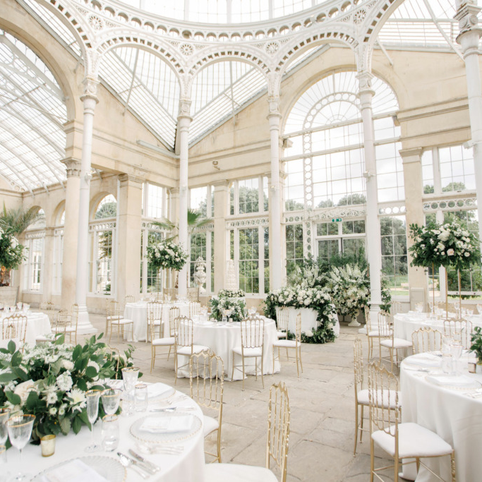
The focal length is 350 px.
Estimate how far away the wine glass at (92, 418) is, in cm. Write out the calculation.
Opposite edges: (92, 389), (92, 451)
Actual size ≈ 30.5 cm
Apparent size = 451 − 389 = 62 px
Depth = focal length × actual size / apparent size = 350 × 30.5 / 62 = 172.2 cm
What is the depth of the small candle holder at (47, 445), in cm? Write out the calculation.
Opposite edges: (48, 434), (48, 456)
Actual size ≈ 10.3 cm
Apparent size = 456 − 434 = 22 px
Depth = focal length × actual size / apparent size = 350 × 10.3 / 22 = 163.9 cm
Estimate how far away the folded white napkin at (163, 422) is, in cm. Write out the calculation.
Opposite edges: (141, 425), (192, 423)
Actual size ≈ 29.0 cm
Apparent size = √((192 − 141)² + (425 − 423)²) = 51 px
Depth = focal length × actual size / apparent size = 350 × 29.0 / 51 = 199.0 cm
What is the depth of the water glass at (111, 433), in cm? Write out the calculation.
Opposite edges: (110, 415), (110, 451)
Actual size ≈ 17.7 cm
Apparent size = 451 − 415 = 36 px
Depth = focal length × actual size / apparent size = 350 × 17.7 / 36 = 172.1 cm
